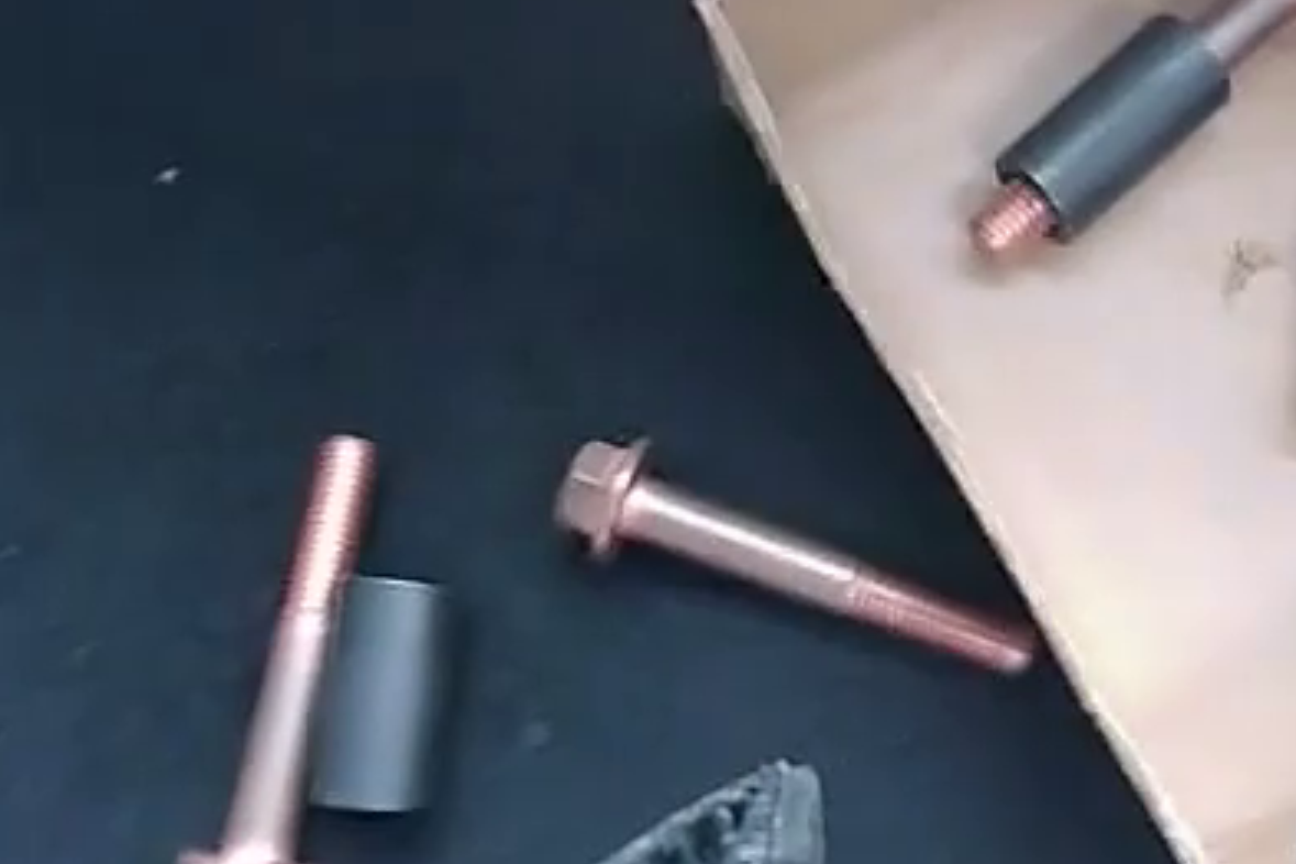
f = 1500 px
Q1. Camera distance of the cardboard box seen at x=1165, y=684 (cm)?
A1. ~23.0 cm

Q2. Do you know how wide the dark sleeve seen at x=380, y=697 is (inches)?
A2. ~0.6 in

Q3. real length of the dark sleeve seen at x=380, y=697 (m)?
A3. ~0.035 m

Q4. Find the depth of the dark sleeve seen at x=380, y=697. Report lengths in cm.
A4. ~21.7 cm

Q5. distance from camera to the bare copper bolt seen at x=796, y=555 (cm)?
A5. ~22.7 cm

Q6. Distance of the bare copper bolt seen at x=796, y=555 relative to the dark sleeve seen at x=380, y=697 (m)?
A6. ~0.064 m

